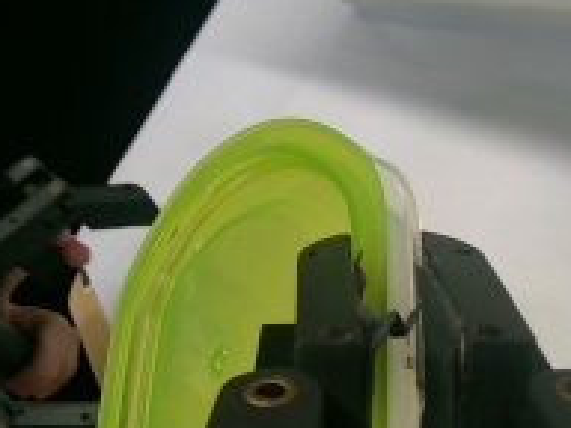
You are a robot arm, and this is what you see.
From the look of it, pixel (203, 144) is 42 cm from the camera.
The vector from pixel (197, 69) to pixel (477, 402) has a length of 43 cm.
Along the camera's viewing axis, pixel (477, 402) is 7 cm out.
Going straight from pixel (99, 277) to pixel (364, 373) covers 41 cm.
Pixel (364, 373) sits 8 cm from the camera.
Taking depth into account, pixel (334, 69) and pixel (346, 102) are 3 cm apart.
